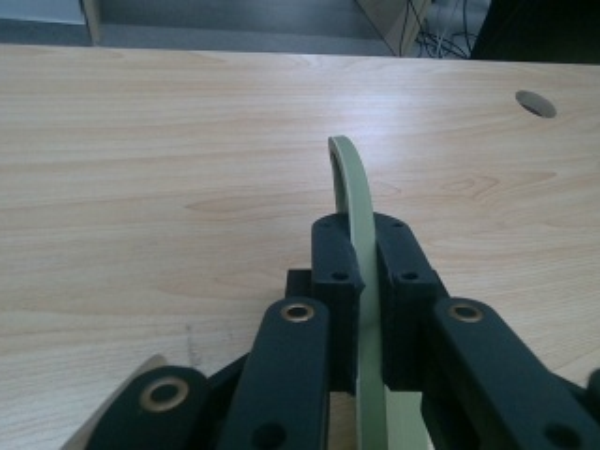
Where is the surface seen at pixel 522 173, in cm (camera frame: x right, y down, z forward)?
(19.8, -4.6, 35.3)

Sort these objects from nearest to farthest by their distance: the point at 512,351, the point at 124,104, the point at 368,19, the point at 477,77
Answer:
1. the point at 512,351
2. the point at 124,104
3. the point at 477,77
4. the point at 368,19

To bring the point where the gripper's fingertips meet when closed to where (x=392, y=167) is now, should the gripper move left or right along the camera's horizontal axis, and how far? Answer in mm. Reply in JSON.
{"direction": "right", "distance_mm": 60}

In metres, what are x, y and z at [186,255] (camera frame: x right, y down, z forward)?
(-0.065, 0.018, 0.236)

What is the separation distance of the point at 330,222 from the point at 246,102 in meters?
0.25

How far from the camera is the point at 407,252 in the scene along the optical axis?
8.8 centimetres

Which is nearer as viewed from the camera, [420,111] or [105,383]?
[105,383]

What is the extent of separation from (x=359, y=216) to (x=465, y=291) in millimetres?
190

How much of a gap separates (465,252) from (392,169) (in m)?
0.09

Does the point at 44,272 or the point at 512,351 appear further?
the point at 44,272

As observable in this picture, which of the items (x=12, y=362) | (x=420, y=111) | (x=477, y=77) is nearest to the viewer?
(x=12, y=362)

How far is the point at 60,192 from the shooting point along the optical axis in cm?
24.7

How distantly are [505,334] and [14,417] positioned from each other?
0.20 metres

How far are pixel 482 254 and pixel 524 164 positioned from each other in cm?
13.4

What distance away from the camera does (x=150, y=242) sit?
9.33 inches

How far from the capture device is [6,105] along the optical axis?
28.1 cm

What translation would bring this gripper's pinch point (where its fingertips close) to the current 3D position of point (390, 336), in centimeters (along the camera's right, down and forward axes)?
(0.3, 1.5, -3.3)

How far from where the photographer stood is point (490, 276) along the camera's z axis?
27.2cm

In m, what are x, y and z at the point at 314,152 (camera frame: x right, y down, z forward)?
(0.011, -0.056, 0.313)

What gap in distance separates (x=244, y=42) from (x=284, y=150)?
1.33m

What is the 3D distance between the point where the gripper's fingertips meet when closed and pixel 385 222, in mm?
12

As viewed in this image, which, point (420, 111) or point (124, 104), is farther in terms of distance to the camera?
point (420, 111)

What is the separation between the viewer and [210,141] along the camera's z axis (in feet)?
0.98

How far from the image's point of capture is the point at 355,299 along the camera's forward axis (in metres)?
0.08

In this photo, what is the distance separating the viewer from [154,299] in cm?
21.7

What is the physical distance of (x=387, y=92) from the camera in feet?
1.27

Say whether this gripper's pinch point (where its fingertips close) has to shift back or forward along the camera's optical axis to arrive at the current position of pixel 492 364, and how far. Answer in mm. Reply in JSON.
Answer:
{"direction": "back", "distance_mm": 54}
